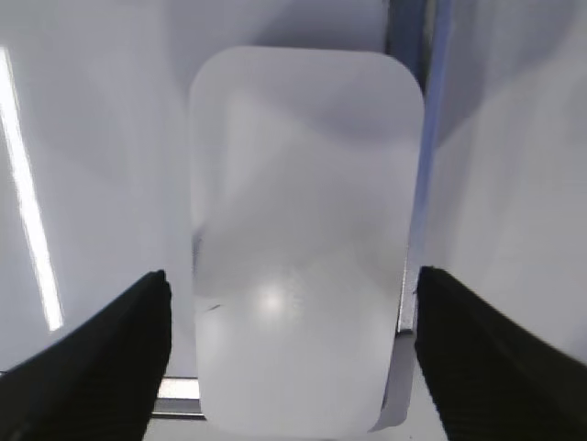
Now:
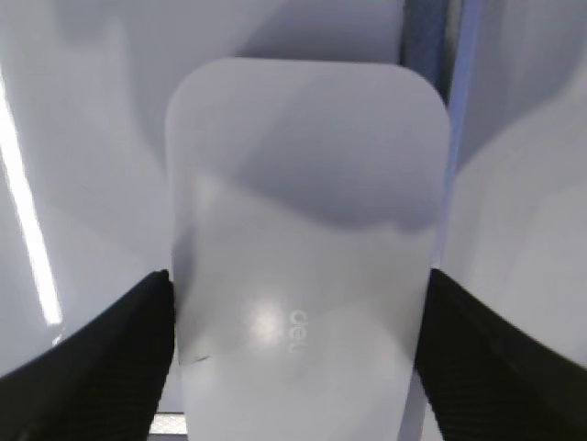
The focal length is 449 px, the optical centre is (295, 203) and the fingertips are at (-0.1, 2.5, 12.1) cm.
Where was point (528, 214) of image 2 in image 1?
[504, 192]
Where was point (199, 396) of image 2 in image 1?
[211, 346]
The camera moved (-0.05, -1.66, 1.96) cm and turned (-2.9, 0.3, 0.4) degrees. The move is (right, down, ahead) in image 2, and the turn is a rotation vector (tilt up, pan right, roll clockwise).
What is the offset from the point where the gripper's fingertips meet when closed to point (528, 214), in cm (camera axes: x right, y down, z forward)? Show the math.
In image 1: (504, 192)
Lens distortion: small
Without the rotation = (504, 192) rotated by (2.9, -0.3, -0.4) degrees = (502, 168)
Parallax in y = 168 - 214 = -46 px
Pixels from centre = 168 - 203 = -35 px
Depth = (focal length · move down - pixels from centre · move ahead) / parallax = (449 · (-1.66) - (-35) · 1.96) / (-46) = (-745.34 - (-68.6)) / (-46) = -676.74 / (-46) = 14.7 cm
Right of the camera = (x - centre x) · depth / focal length = (528 - 295) · 14.7 / 449 = 7.6 cm
Down from the camera = (y - centre y) · depth / focal length = (214 - 203) · 14.7 / 449 = 0.4 cm
Offset = (right, down, depth) - fingertips = (7.6, 0.4, 14.7) - (-0.1, 2.5, 12.1) = (7.7, -2.1, 2.6) cm
Between the fingers? no
